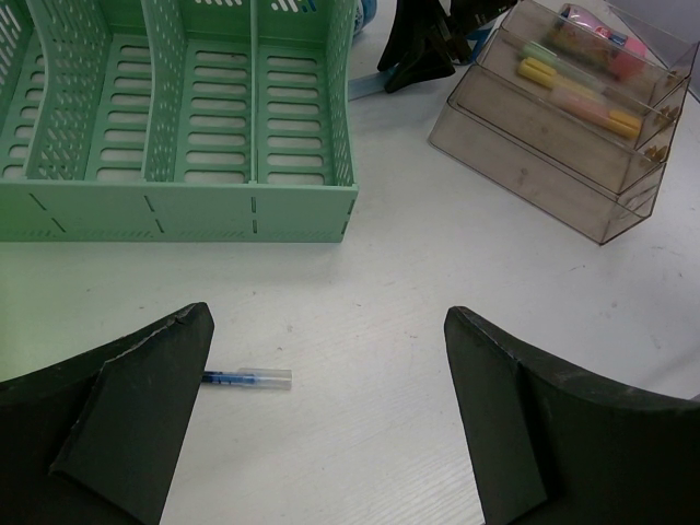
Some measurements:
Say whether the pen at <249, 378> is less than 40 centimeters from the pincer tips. Yes
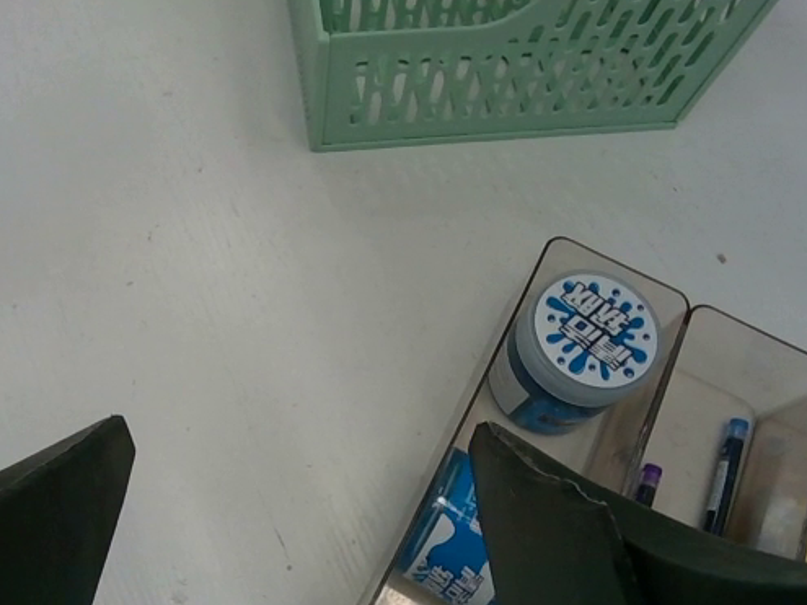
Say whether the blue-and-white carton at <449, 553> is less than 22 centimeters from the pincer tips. Yes
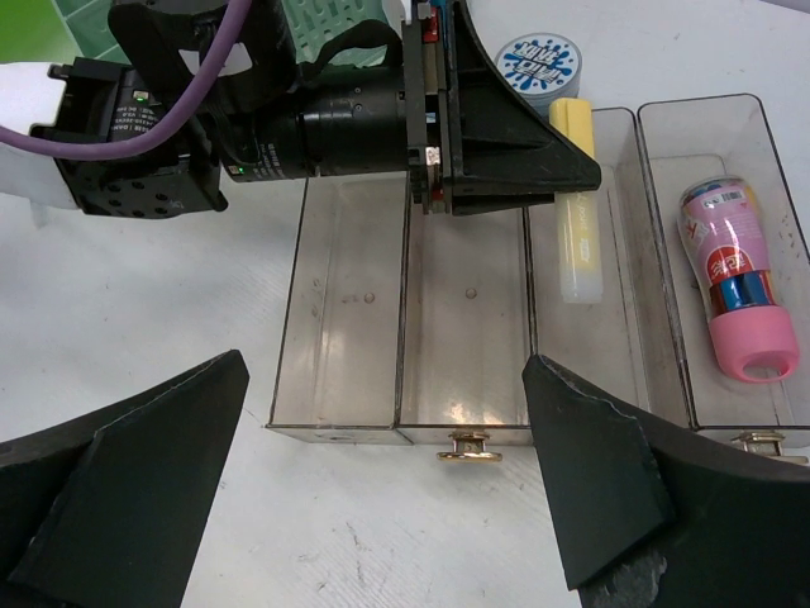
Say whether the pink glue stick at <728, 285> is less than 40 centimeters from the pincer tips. Yes
